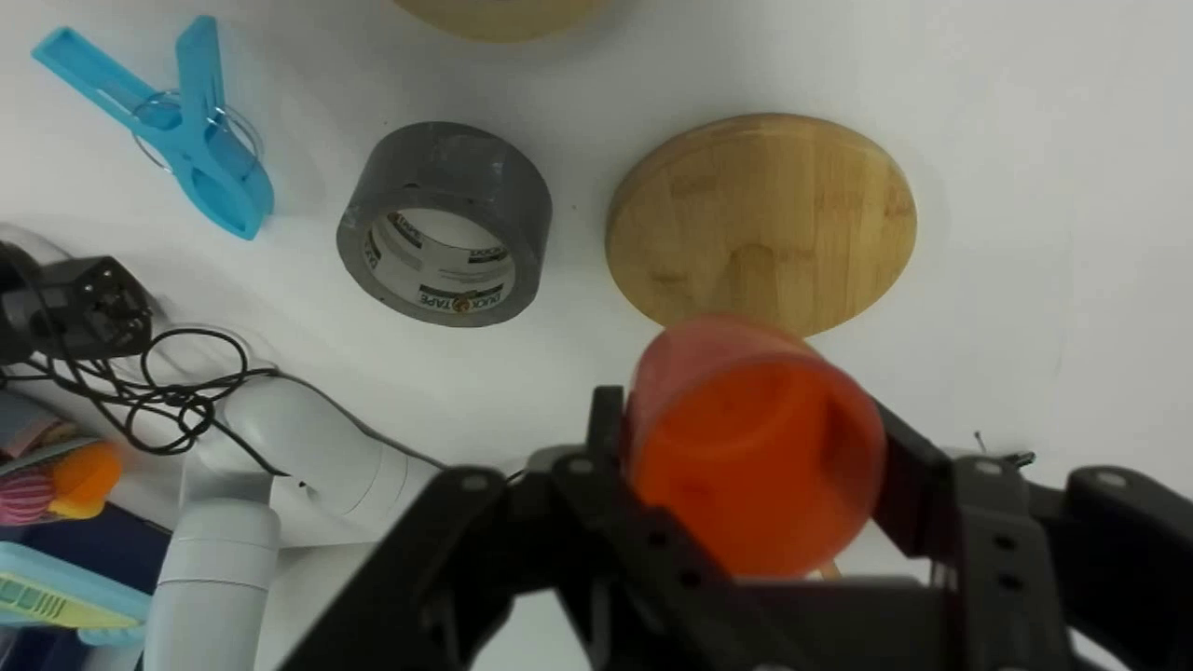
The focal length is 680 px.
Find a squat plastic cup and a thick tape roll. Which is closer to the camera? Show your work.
Squat plastic cup: at (756, 458), depth ≈ 17.2 cm
Thick tape roll: at (460, 168), depth ≈ 30.4 cm
Compare the depths: 17.2 < 30.4
Answer: squat plastic cup
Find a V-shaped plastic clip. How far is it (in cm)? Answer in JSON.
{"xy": [211, 159], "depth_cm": 33.3}
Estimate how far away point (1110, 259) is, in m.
0.37
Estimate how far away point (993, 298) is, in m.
0.40
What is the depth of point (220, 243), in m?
0.42
